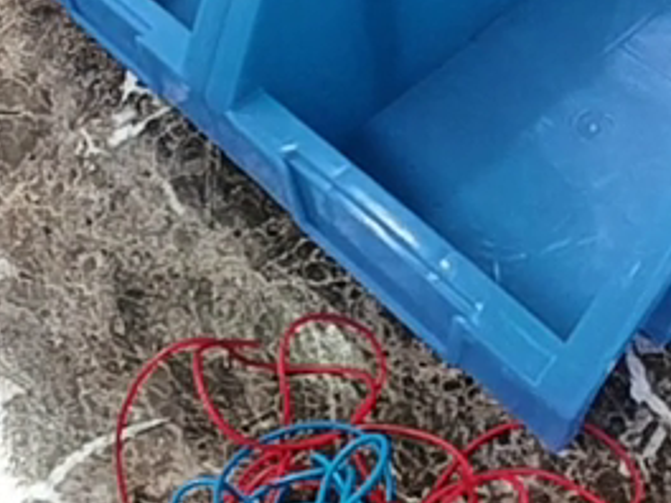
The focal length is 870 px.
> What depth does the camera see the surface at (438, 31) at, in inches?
12.5 in
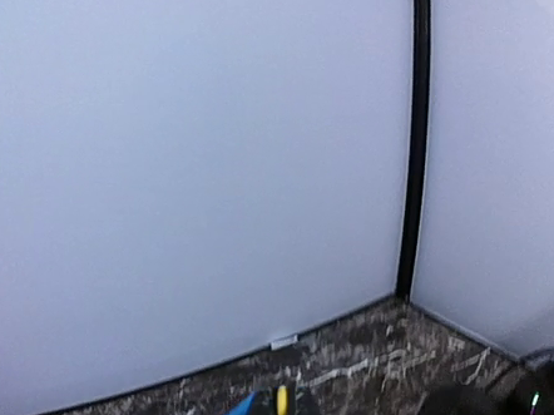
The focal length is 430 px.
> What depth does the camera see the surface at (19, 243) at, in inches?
22.4 in
